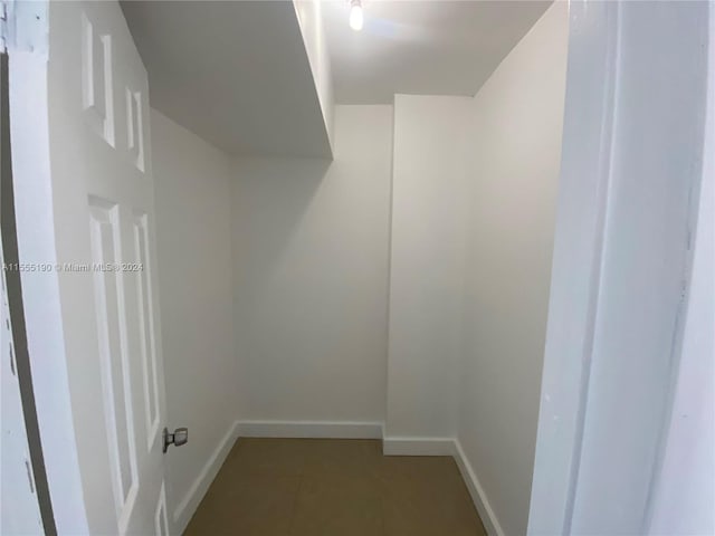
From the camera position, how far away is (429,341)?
2234 millimetres

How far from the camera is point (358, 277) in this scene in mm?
2391

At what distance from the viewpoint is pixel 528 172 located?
1.39 m

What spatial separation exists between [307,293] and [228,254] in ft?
2.11

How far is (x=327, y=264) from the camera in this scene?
238 centimetres

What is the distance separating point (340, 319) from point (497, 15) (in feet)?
6.38

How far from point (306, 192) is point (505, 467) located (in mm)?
2017

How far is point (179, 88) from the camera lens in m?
1.19

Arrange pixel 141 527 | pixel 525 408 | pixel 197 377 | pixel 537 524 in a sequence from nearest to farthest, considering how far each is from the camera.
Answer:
pixel 537 524
pixel 141 527
pixel 525 408
pixel 197 377

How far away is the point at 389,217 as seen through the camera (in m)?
2.32

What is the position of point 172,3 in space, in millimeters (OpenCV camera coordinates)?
(-435, -621, 751)

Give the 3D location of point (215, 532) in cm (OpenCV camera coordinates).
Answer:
(-74, 138, 167)

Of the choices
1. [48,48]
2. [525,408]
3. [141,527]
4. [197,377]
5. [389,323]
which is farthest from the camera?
[389,323]

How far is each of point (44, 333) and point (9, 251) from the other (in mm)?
117

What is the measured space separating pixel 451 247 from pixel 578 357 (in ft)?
5.81

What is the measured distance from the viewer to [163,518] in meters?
0.86

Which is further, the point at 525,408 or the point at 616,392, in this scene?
the point at 525,408

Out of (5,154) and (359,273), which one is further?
(359,273)

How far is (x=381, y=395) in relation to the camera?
8.09ft

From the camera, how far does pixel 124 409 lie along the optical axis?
63 cm

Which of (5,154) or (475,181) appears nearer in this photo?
(5,154)

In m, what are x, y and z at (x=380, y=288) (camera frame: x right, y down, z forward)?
(0.17, 0.15, 2.39)

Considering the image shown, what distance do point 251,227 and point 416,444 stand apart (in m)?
1.97
